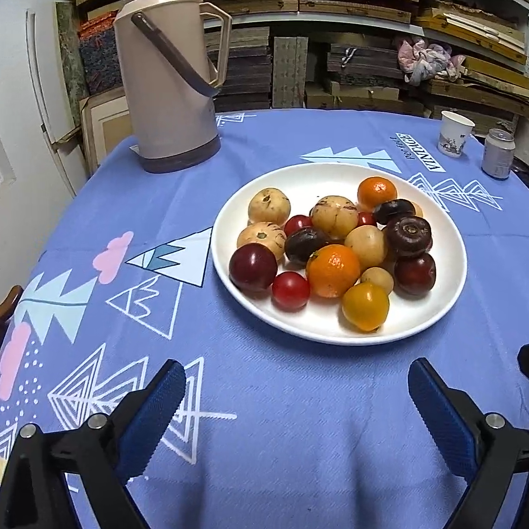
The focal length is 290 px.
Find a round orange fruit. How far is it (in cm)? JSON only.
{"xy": [333, 266], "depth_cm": 22.6}
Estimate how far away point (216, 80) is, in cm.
37.9
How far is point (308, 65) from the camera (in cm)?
140.4
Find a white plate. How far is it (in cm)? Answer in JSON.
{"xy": [305, 183], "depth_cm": 35.2}
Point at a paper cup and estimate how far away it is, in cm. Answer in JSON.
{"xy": [457, 128], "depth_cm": 43.4}
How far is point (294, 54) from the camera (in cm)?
103.5
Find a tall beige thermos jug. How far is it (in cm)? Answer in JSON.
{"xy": [171, 83], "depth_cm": 32.0}
